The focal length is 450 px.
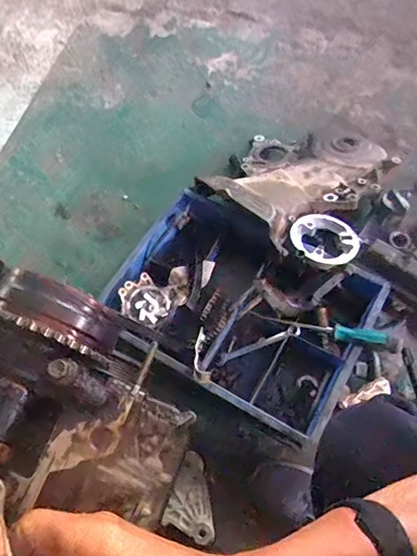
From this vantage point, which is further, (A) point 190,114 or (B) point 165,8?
(B) point 165,8

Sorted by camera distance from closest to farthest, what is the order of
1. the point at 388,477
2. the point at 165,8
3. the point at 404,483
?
1. the point at 404,483
2. the point at 388,477
3. the point at 165,8

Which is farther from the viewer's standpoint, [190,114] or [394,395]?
[190,114]

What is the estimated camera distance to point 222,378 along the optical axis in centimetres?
79.5

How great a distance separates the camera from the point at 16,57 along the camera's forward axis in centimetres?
123.1

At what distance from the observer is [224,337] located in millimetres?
790

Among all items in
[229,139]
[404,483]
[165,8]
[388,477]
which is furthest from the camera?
[165,8]

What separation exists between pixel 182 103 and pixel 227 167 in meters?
0.244

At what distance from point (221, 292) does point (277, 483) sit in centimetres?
33.1

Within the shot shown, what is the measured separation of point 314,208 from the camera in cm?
87.2

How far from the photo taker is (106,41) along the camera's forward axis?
1.221 metres

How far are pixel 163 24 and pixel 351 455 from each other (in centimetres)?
116.8

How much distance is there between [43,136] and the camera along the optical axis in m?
1.100

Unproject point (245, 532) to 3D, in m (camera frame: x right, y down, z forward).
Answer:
(0.058, 0.403, 0.705)

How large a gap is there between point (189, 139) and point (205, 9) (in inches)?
18.34

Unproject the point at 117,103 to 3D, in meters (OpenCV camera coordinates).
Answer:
(-0.228, -0.439, 1.124)

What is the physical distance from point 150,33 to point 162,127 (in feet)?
1.123

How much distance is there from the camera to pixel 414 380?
2.639 feet

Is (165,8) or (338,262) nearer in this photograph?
(338,262)

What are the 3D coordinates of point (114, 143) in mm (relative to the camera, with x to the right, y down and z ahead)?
(-226, -322, 1066)

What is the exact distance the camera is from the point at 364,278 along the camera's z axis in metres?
0.788

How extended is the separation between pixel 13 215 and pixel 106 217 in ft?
0.697

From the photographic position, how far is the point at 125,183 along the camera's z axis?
1.029 m
